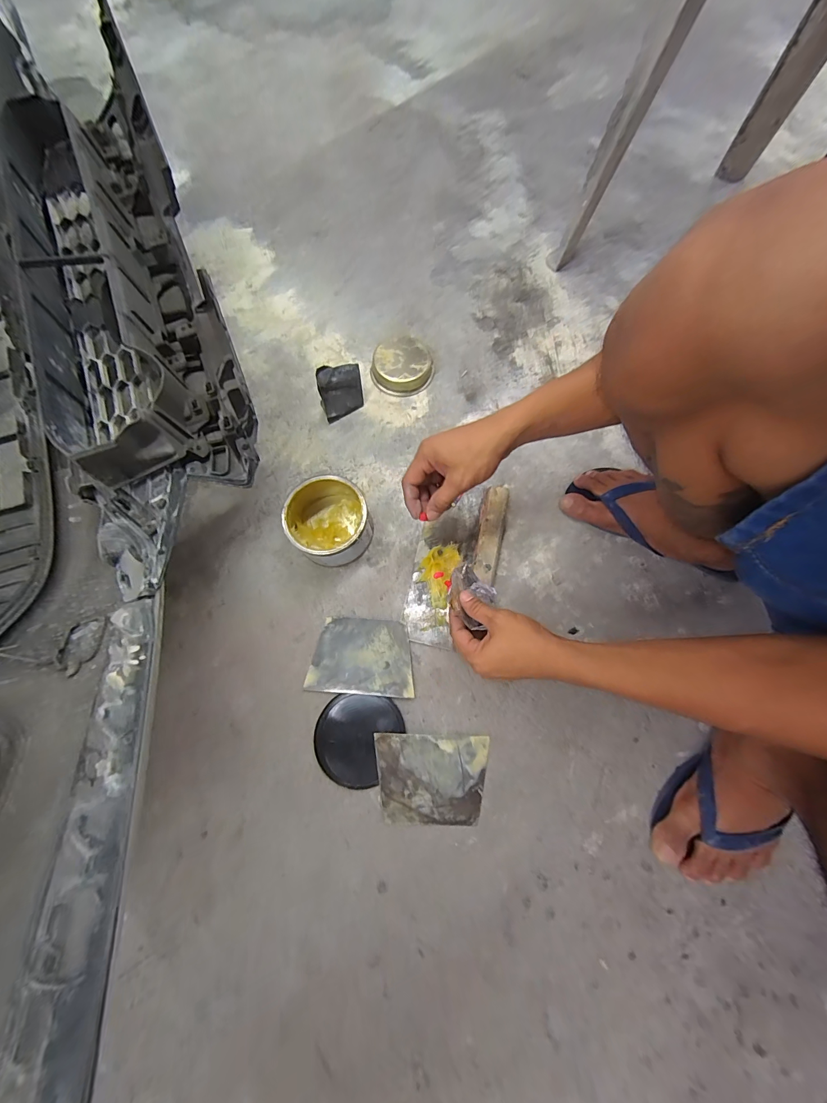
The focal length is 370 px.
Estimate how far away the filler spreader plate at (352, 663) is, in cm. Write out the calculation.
Opposite edges: (304, 681), (414, 681)
Physical size ≈ 14.9 cm
Apparent size = 414 - 304 = 110 px
Depth = focal length · physical size / apparent size = 370 · 14.9 / 110 = 50.1 cm
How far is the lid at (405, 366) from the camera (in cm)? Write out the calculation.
Opposite edges: (370, 366), (433, 366)
Physical size ≈ 10.6 cm
Apparent size = 433 - 370 = 63 px
Depth = focal length · physical size / apparent size = 370 · 10.6 / 63 = 62.3 cm
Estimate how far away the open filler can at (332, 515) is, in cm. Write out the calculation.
Opposite edges: (281, 523), (371, 523)
Physical size ≈ 12.8 cm
Apparent size = 371 - 281 = 90 px
Depth = focal length · physical size / apparent size = 370 · 12.8 / 90 = 52.6 cm
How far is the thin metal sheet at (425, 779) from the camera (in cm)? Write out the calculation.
Opposite edges: (378, 779), (485, 779)
Physical size ≈ 13.2 cm
Apparent size = 485 - 378 = 107 px
Depth = focal length · physical size / apparent size = 370 · 13.2 / 107 = 45.6 cm
